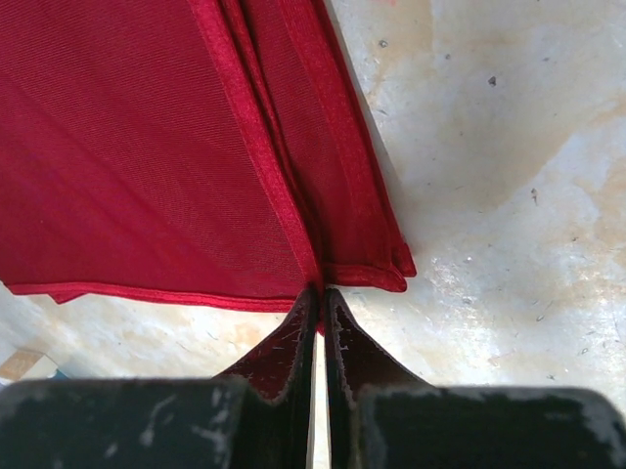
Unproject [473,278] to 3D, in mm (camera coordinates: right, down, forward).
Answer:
(47, 13, 121)

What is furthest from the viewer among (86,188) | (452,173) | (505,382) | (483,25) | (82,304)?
(82,304)

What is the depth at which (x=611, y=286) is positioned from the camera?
0.102 metres

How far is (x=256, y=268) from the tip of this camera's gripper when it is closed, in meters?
0.028

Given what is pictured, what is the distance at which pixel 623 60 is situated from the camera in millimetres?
72

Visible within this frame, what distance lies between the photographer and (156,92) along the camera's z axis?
12.5 cm

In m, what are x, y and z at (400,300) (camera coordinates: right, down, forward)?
(0.030, 0.022, 0.141)

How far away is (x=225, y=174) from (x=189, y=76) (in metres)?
0.031

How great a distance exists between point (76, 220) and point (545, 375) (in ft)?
0.665

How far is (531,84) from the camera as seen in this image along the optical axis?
82mm

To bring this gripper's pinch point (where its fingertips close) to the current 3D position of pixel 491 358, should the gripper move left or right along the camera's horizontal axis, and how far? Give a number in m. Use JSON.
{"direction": "right", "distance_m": 0.057}

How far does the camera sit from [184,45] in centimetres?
11.0

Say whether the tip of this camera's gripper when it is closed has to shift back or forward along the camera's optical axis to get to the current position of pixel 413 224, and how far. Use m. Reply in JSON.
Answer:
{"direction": "back", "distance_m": 0.031}

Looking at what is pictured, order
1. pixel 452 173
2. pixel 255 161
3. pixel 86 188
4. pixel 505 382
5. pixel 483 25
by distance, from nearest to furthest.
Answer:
pixel 483 25 → pixel 452 173 → pixel 255 161 → pixel 505 382 → pixel 86 188

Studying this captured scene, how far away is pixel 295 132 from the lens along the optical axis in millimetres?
112

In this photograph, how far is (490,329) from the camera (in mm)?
131

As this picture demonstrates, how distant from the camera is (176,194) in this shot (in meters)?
0.152

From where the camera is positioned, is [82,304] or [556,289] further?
[82,304]

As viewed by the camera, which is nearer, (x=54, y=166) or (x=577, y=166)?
(x=577, y=166)

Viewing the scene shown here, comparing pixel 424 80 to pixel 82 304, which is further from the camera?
pixel 82 304

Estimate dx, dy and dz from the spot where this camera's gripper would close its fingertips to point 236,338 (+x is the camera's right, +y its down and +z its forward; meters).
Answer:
(-0.042, 0.031, 0.065)

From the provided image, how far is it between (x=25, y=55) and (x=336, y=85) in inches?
4.32

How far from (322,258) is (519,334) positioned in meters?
0.066

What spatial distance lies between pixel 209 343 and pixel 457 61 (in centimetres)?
19.4

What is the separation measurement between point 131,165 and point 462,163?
11.4cm

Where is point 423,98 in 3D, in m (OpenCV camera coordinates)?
(0.025, -0.030, 0.093)

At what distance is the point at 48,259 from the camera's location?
0.233 m
